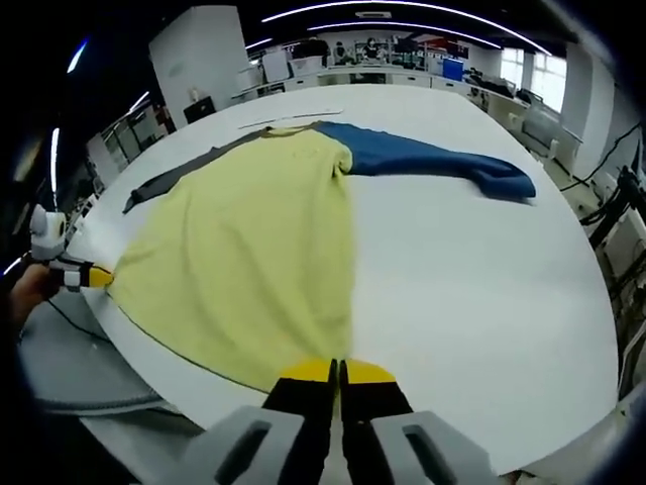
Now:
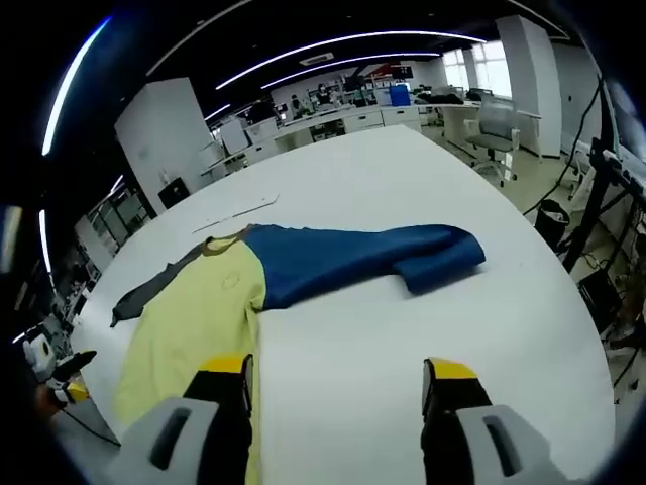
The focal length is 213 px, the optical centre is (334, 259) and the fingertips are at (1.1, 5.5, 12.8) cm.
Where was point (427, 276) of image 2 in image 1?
[497, 185]
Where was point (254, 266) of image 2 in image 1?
[334, 144]
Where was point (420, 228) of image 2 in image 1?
[489, 158]
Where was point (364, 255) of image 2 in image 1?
[448, 156]
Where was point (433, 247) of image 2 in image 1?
[499, 172]
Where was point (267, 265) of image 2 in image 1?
[349, 145]
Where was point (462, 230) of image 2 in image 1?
[521, 171]
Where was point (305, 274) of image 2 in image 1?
[391, 156]
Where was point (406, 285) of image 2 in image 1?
[479, 187]
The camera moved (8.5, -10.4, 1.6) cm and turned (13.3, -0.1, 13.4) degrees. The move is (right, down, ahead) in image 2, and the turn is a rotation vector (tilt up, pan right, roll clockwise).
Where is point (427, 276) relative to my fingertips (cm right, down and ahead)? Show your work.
Match in image 1: (497, 185)
Lens distortion: too large to triangulate
Estimated depth ≈ 19.5 cm
Right of the camera ≈ 9.1 cm
Down from the camera ≈ 1.6 cm
Offset = (right, down, depth) - fingertips = (9.1, 1.6, 19.5) - (1.1, 5.5, 12.8) = (8.0, -3.9, 6.7) cm
Is that point where the fingertips would close? no
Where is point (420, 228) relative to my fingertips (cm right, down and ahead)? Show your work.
Match in image 1: (489, 158)
Lens distortion: too large to triangulate
Estimated depth ≈ 24.2 cm
Right of the camera ≈ 10.4 cm
Down from the camera ≈ -3.8 cm
Offset = (right, down, depth) - fingertips = (10.4, -3.8, 24.2) - (1.1, 5.5, 12.8) = (9.3, -9.3, 11.4) cm
Is that point where the fingertips would close? no
